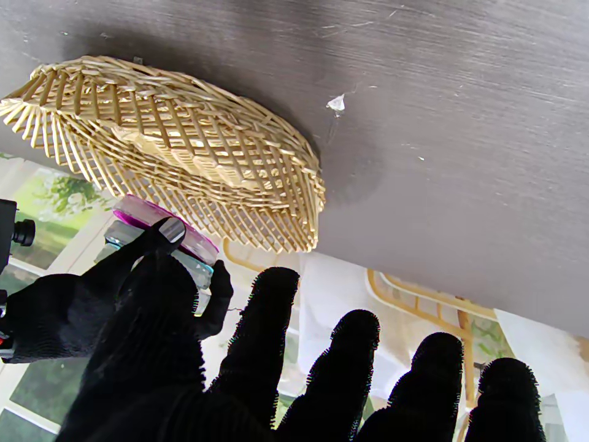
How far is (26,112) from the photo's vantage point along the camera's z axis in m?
0.309

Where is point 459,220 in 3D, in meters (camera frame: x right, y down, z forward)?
(0.159, -0.001, 0.321)

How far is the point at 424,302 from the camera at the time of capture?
21.98 inches

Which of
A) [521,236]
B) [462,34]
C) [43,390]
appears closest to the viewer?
[462,34]

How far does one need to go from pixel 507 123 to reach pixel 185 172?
32.9 cm

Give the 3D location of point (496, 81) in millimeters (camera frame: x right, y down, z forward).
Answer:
(108, -74, 180)

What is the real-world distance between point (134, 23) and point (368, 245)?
0.361m

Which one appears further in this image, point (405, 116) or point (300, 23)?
point (405, 116)

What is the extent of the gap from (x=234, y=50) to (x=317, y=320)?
0.453m

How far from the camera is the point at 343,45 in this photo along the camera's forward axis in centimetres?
19.5

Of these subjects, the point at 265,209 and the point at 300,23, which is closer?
the point at 300,23

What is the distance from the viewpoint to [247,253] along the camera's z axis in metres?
0.634

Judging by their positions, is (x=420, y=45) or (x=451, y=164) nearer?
(x=420, y=45)

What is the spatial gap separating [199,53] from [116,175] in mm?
225

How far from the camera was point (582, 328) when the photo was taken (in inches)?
18.14

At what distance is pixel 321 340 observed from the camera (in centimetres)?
56.1

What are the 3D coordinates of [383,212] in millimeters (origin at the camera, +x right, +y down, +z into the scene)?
(97, -9, 365)

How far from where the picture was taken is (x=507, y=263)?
0.368 metres

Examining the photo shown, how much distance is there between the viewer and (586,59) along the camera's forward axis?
0.153 m

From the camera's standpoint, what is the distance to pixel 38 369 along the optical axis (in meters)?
0.580

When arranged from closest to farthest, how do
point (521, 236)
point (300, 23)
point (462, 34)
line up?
point (462, 34) < point (300, 23) < point (521, 236)

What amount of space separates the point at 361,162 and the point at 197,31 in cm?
15.9

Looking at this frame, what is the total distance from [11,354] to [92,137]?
0.246 metres
